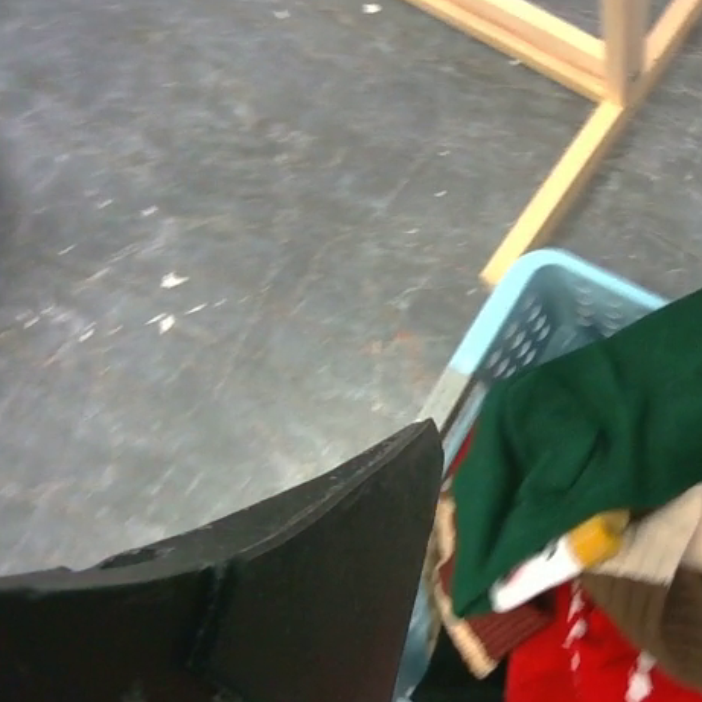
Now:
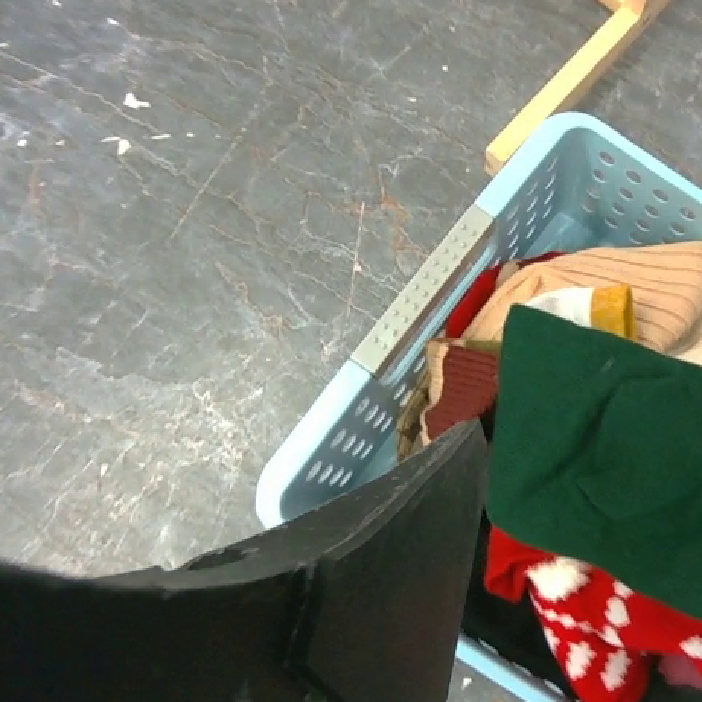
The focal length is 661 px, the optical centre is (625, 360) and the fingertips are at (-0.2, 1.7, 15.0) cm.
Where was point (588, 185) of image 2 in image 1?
[576, 306]
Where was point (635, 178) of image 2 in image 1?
[615, 301]
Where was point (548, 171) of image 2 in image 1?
[528, 307]
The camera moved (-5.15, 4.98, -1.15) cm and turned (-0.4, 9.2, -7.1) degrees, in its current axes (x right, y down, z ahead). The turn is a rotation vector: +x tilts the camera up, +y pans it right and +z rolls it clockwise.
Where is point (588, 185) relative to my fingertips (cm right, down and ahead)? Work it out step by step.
Match in image 1: (576, 306)
Lens distortion: small
Corrected for the turn = (576, 306) rotated by (0.4, -9.2, 7.1) degrees = (475, 287)
Shift in x = 475 - 588 = -113 px
Pixels from centre = 475 - 625 = -150 px
Depth = (focal length * move right - pixels from centre * move ahead) / shift = (661 * (-5.15) - (-150) * (-1.15)) / (-113) = (-3404.15 - 172.5) / (-113) = -3576.65 / (-113) = 31.7 cm
Right of the camera = (x - centre x) * depth / focal length = (588 - 625) * 31.7 / 661 = -1.8 cm
Down from the camera = (y - centre y) * depth / focal length = (185 - 360) * 31.7 / 661 = -8.4 cm
Offset = (right, down, depth) - fingertips = (-1.8, -8.4, 31.7) - (-0.2, 1.7, 15.0) = (-1.6, -10.1, 16.7) cm
Between the fingers? no
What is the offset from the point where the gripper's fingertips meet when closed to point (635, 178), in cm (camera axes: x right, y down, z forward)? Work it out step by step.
Match in image 1: (615, 301)
Lens distortion: small
Corrected for the turn = (615, 301) rotated by (0.4, -9.2, 7.1) degrees = (516, 288)
Shift in x = 516 - 635 = -119 px
Pixels from centre = 516 - 625 = -109 px
Depth = (focal length * move right - pixels from centre * move ahead) / shift = (661 * (-5.15) - (-109) * (-1.15)) / (-119) = (-3404.15 - 125.35) / (-119) = -3529.5 / (-119) = 29.7 cm
Right of the camera = (x - centre x) * depth / focal length = (635 - 625) * 29.7 / 661 = 0.4 cm
Down from the camera = (y - centre y) * depth / focal length = (178 - 360) * 29.7 / 661 = -8.2 cm
Offset = (right, down, depth) - fingertips = (0.4, -8.2, 29.7) - (-0.2, 1.7, 15.0) = (0.6, -9.9, 14.7) cm
Between the fingers? no
